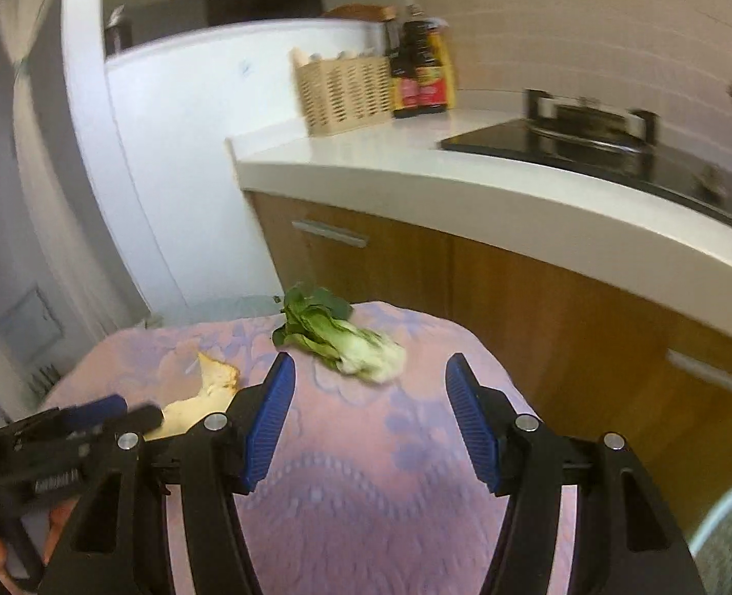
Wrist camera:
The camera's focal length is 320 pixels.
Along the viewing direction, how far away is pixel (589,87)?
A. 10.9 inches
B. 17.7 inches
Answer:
B
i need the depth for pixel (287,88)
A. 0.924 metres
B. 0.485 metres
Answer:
B
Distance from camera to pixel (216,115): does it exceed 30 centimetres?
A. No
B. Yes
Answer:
B
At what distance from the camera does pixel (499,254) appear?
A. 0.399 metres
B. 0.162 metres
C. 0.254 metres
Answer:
C
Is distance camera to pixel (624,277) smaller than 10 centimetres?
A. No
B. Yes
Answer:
A
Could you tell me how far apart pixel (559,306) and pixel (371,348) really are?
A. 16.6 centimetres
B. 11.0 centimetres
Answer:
A
